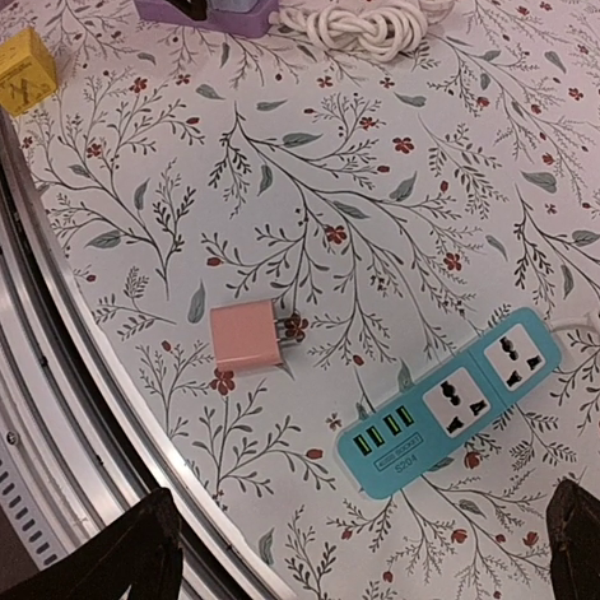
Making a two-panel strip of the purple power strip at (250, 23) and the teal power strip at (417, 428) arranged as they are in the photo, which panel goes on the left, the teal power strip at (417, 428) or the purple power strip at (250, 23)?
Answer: The purple power strip
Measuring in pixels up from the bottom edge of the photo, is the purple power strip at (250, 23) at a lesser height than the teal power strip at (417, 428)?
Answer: No
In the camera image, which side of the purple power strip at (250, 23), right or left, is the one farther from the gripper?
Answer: Left
